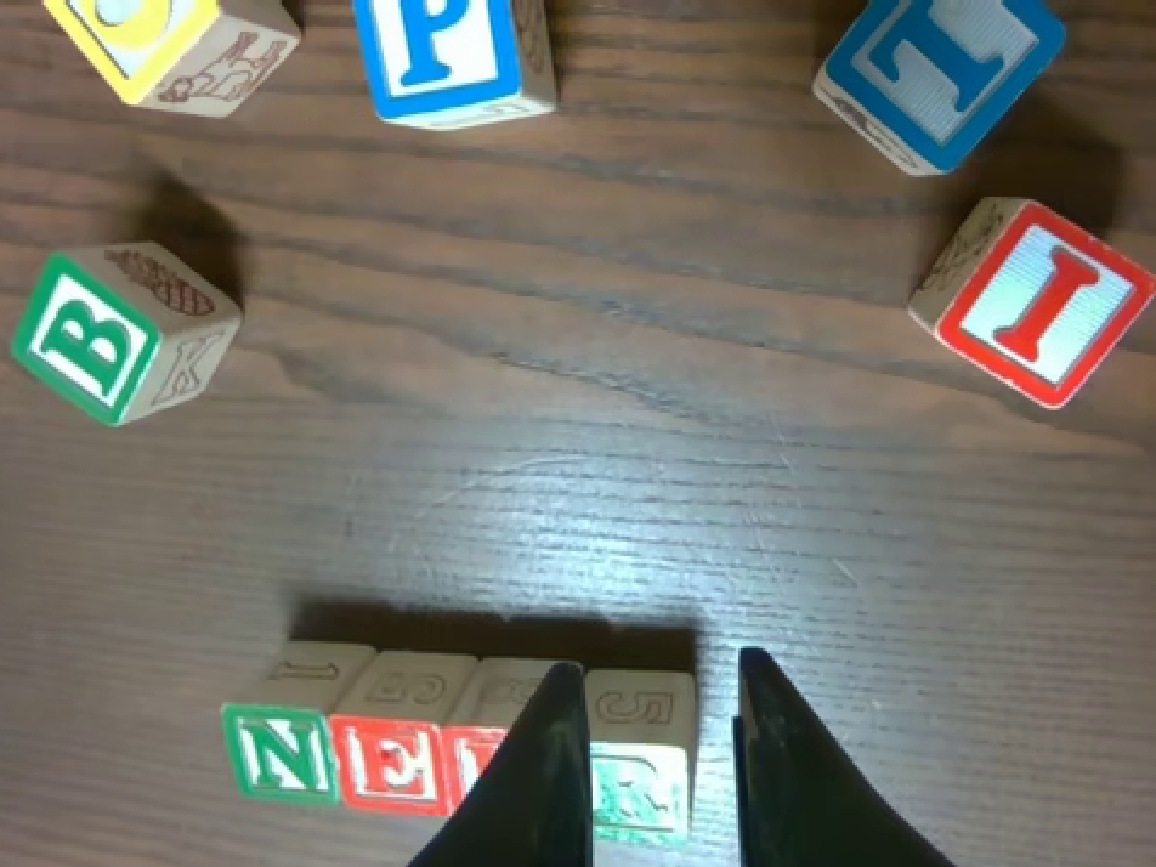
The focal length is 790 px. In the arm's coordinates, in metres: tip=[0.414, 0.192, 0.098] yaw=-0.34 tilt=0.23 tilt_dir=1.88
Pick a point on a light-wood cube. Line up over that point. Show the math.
Light-wood cube: pixel (185, 57)
Spot straight below the gripper: (700, 471)
Gap right in the image ~ -0.101 m
Gap up in the image ~ 0.091 m
Image right, in the arm's axes = (cos(yaw), sin(yaw)) = (cos(-0.34), sin(-0.34)) = (0.943, -0.333)
Image up, in the arm's axes = (-sin(yaw), cos(yaw)) = (0.333, 0.943)
Move = gap right * image right + gap up * image up = -0.101 * (0.943, -0.333) + 0.091 * (0.333, 0.943) = (-0.065, 0.119) m
New position = tip + move = (0.414, 0.192) + (-0.065, 0.119) = (0.349, 0.311) m
Length of the move = sqrt((-0.065)**2 + 0.119**2) = 0.136 m
Lined up before moving (within 0.02 m)? 0.136 >= 0.02, so no
